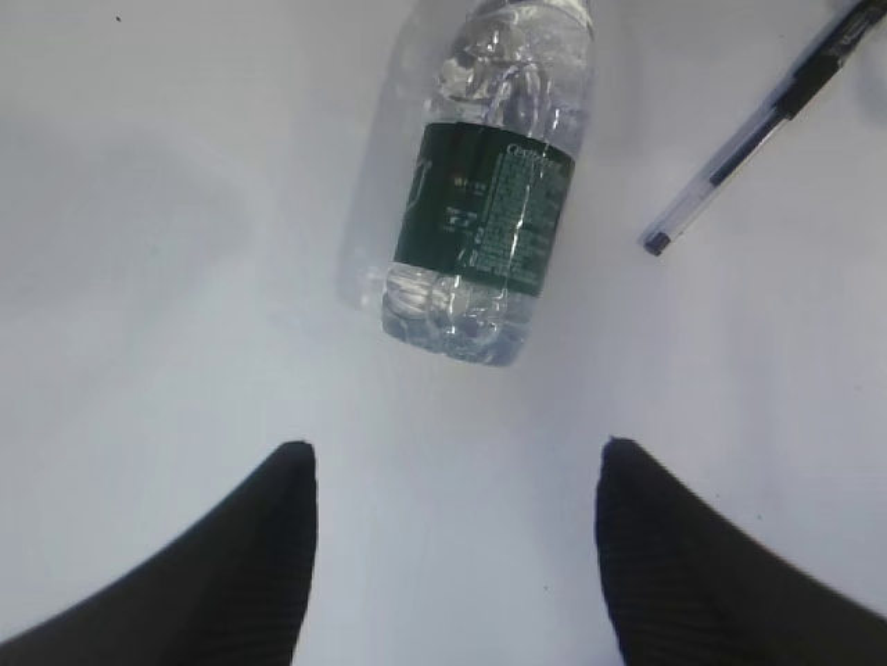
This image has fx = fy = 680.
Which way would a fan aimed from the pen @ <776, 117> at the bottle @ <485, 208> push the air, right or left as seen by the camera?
Left.
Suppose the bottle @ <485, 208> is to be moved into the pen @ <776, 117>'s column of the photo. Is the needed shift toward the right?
Yes.
